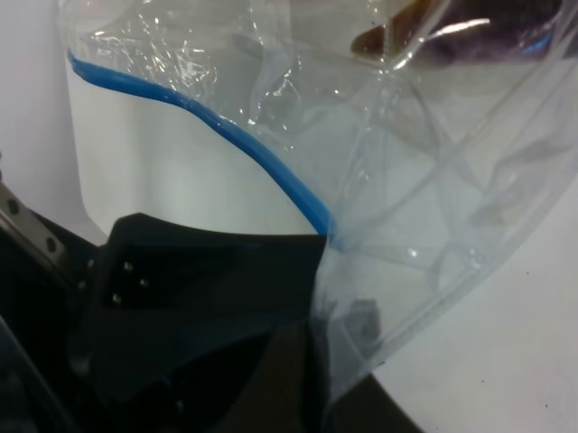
The bag at 433,179 lies at roughly 25.2 cm from the camera.
The distance from the camera to the spot at pixel 326,384 is 9.0 cm.
From where the picture was taken, the spot at pixel 527,351 is about 24.1 cm away.
The spot at pixel 41,168 lies at roughly 77.3 cm from the camera.
The spot at pixel 480,414 appears at a camera distance of 26.9 cm.
The spot at pixel 242,170 appears at a camera distance of 39.8 cm.
